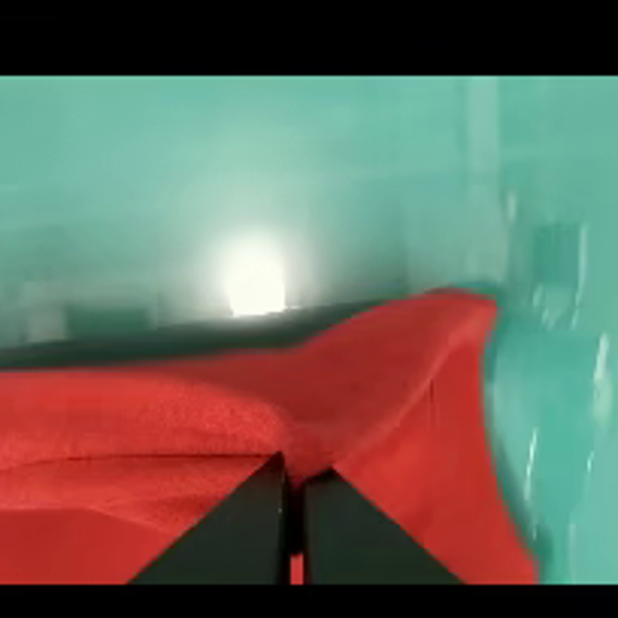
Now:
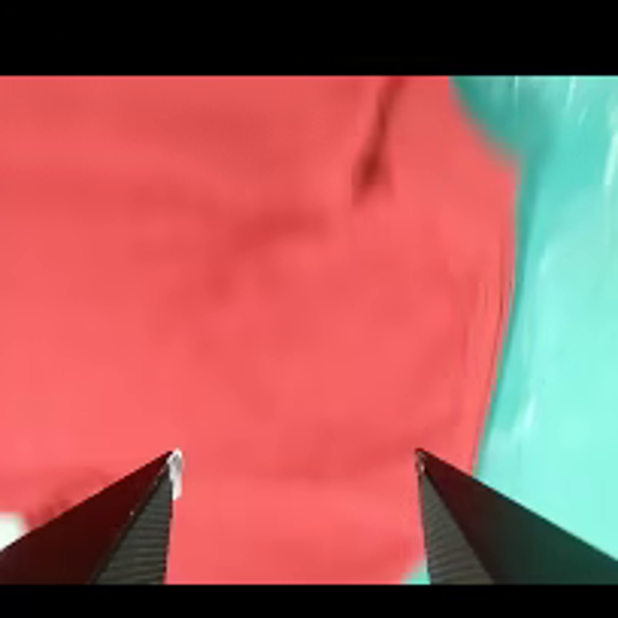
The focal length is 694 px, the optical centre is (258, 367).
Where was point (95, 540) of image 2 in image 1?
on the gripper
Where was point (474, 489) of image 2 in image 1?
on the gripper
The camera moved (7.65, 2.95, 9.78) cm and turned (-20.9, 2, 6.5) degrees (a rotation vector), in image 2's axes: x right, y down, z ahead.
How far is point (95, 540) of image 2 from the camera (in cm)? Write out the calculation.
In image 1: it moves with the camera, so can't triangulate
Depth by eye ≈ 11.7 cm
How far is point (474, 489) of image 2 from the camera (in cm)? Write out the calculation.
In image 1: it moves with the camera, so can't triangulate
Depth by eye ≈ 14.5 cm
